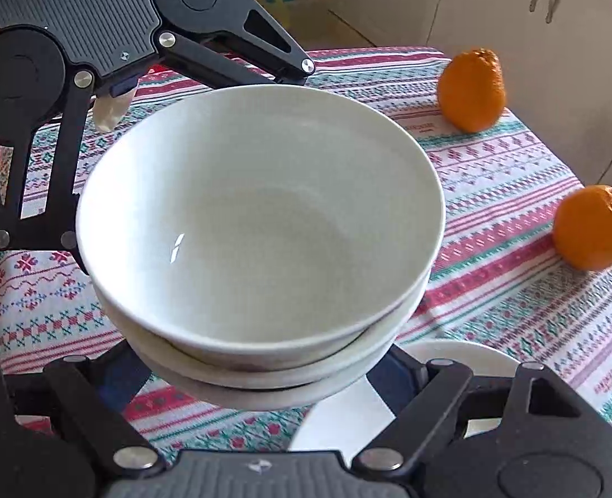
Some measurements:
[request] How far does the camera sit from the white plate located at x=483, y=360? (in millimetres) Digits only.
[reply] 227
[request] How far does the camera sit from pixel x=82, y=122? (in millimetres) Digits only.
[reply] 137
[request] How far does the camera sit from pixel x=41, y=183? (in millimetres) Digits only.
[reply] 301
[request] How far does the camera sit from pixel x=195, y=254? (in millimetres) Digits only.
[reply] 145
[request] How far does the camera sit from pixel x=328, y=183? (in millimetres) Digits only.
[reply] 152
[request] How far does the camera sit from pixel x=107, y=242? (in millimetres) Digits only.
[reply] 110
